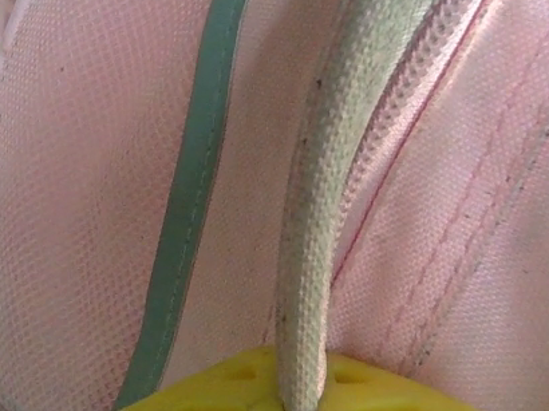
In this image, is point (417,237) over 12cm away from the camera? Write 1 for yes and 0 for no.
0
Report the depth value at point (533,245).
9.2cm.
Does point (164,316) or point (533,368) sit farther from the camera?
Point (164,316).
How far is point (229,288) from me, looking through this camera?
12.2cm.
